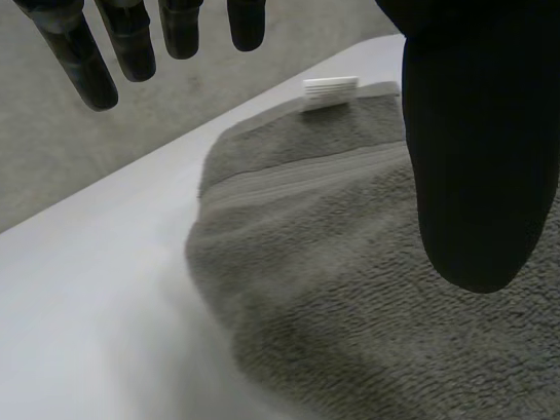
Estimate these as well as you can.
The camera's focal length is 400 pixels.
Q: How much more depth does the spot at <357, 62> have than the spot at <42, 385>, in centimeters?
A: 49.4cm
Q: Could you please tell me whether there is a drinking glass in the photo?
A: No, there is no drinking glass in view.
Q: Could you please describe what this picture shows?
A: A grey textured cloth with a small white tag lies on a white surface, with dark robotic gripper fingers reaching in from above and a grey floor beyond.
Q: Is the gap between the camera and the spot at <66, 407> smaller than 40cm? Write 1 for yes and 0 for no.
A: 1
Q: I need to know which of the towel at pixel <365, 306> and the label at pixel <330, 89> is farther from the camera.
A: the label
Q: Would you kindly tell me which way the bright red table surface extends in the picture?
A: The surface is white, not red.
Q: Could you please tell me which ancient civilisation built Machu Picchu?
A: The Inca civilisation.
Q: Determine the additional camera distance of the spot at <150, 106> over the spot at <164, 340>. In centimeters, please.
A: 40.2cm
